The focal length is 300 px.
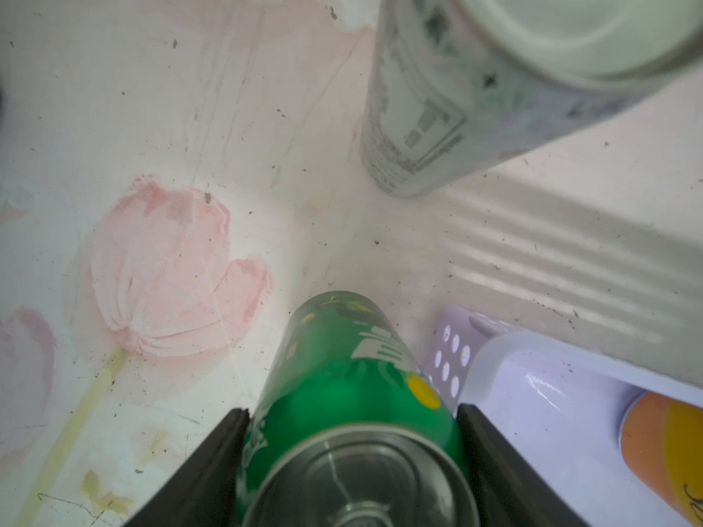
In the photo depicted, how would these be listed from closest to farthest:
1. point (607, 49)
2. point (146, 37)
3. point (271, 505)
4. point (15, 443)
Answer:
point (607, 49) → point (271, 505) → point (146, 37) → point (15, 443)

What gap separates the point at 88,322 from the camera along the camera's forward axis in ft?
0.63

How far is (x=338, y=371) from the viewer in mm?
70

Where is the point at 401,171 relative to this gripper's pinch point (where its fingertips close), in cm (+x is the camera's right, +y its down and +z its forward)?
(1.9, -8.2, 1.7)

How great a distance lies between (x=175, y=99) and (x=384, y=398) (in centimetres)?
20.0

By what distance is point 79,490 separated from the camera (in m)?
0.20

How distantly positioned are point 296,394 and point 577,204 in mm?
204

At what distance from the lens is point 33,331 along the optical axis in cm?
19.3

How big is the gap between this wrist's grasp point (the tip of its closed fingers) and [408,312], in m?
0.10

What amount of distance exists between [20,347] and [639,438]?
382 mm

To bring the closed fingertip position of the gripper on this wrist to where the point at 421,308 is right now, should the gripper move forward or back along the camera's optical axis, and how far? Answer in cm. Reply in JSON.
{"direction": "forward", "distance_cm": 9.5}

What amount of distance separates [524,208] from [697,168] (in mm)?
111

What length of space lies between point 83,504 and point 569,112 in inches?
12.68

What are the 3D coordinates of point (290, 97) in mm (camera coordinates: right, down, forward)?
(-37, -95, 178)

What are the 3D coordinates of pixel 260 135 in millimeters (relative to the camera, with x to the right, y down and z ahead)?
(-56, -74, 180)

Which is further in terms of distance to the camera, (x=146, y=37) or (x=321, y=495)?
(x=146, y=37)

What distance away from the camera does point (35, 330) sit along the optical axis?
0.632 feet

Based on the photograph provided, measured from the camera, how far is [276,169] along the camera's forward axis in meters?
0.18

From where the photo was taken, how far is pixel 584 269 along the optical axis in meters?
0.19

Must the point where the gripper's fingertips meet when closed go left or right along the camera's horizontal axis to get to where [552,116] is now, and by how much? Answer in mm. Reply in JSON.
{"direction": "right", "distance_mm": 33}

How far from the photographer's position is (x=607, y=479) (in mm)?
202

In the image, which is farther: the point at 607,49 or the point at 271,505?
the point at 271,505

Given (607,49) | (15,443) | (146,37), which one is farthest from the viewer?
(15,443)

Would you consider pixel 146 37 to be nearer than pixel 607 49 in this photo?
No

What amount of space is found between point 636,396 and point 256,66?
1.023 feet

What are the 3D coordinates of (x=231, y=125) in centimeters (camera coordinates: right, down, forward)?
(-7.3, -7.9, 17.9)

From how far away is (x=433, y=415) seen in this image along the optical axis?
70 millimetres
